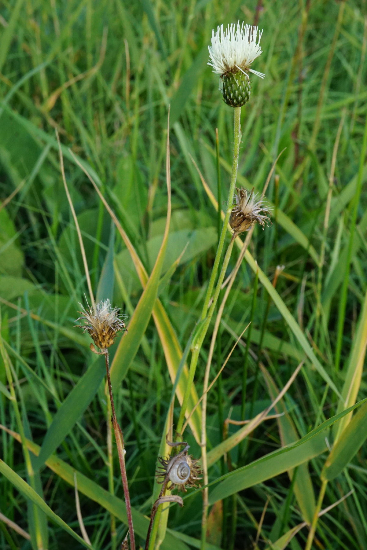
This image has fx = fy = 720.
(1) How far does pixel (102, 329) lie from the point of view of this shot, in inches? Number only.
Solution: 12.4
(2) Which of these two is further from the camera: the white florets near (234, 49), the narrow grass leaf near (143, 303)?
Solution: narrow grass leaf
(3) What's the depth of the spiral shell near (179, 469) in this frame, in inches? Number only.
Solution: 12.9
